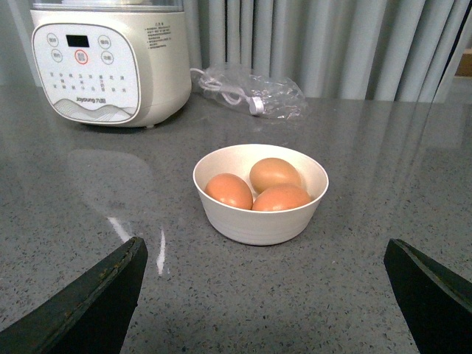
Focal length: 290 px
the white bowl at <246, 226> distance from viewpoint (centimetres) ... 23
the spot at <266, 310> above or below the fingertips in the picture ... below
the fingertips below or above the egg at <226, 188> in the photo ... below
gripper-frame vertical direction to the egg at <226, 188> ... down
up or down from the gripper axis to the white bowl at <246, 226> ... down
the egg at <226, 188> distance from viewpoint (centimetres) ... 25
